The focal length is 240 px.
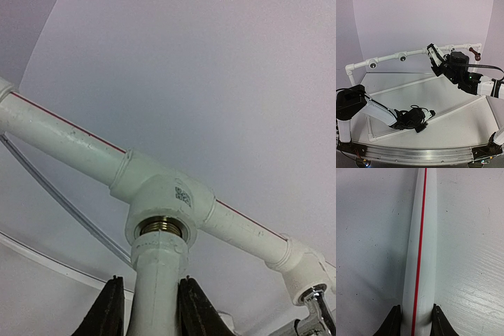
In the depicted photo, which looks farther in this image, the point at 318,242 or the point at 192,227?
the point at 318,242

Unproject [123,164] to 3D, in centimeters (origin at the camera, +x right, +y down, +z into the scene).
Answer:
(-2.7, -0.2, 14.3)

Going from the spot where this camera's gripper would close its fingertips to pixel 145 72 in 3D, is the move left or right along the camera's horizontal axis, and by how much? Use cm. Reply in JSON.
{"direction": "left", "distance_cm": 4.6}

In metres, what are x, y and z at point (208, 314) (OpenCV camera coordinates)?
(0.014, 0.047, 0.068)

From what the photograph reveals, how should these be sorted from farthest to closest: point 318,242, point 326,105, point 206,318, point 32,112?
point 318,242 → point 326,105 → point 32,112 → point 206,318

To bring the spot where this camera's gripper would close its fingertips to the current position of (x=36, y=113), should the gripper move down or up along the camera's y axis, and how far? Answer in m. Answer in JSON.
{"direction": "up", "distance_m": 0.085}

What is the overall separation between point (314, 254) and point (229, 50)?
43.2 cm

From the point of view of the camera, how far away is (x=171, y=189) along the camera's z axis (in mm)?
134

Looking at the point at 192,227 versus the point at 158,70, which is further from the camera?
the point at 158,70

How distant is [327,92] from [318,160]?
14.7 cm

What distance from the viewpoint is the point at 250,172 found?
1.655ft

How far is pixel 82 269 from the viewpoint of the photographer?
503 mm

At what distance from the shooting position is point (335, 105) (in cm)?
41.6

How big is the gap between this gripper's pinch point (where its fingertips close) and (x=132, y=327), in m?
0.023

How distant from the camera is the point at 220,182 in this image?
1.737 ft

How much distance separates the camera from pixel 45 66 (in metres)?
0.619

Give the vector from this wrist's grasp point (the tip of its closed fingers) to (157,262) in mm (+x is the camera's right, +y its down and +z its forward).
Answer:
(0, -11, 3)

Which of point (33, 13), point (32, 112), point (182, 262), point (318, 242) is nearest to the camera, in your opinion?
point (182, 262)

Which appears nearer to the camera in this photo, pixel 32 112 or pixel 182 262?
pixel 182 262

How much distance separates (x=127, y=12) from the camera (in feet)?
1.675

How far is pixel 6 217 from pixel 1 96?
487 millimetres

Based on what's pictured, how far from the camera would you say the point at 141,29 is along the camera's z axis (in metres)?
0.511

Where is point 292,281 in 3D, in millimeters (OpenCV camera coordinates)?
(107, 95, 171)

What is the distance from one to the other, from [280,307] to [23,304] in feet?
2.043

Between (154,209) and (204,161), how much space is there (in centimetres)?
42.2

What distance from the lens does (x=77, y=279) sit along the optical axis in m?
0.466

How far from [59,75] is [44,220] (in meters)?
0.404
